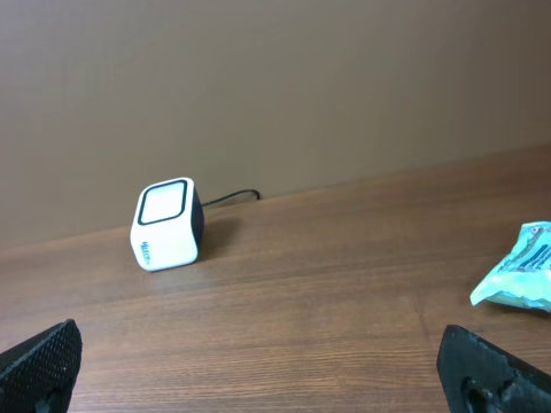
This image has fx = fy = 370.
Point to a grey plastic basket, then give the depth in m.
There isn't a grey plastic basket in this view.
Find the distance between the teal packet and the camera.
0.308 meters from the camera.
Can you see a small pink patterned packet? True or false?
False
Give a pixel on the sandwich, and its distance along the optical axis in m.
I can't see the sandwich here.
